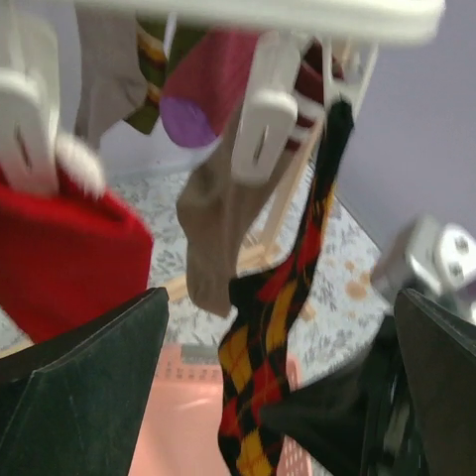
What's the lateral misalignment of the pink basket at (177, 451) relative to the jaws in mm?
130 mm to the left
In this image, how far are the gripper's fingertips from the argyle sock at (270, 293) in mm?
~119 mm
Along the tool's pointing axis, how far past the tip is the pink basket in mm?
~50 mm
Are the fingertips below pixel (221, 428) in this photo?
no
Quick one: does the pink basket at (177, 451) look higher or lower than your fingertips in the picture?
lower
